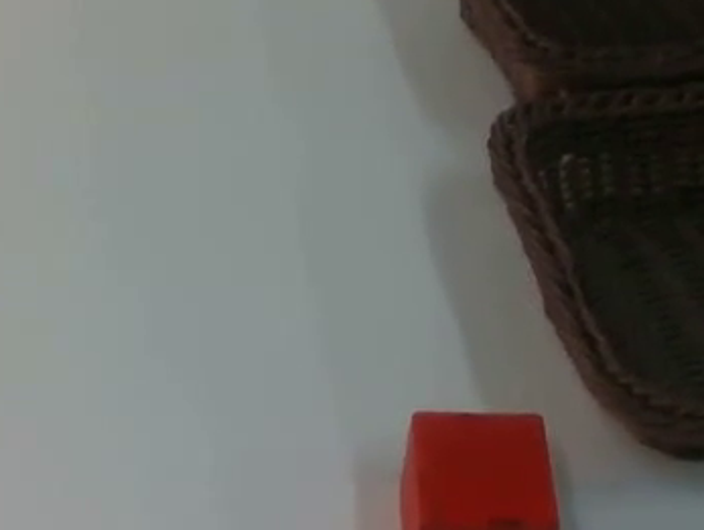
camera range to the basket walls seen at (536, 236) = 51.2 cm
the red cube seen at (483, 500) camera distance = 43.5 cm
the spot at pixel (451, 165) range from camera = 64.0 cm
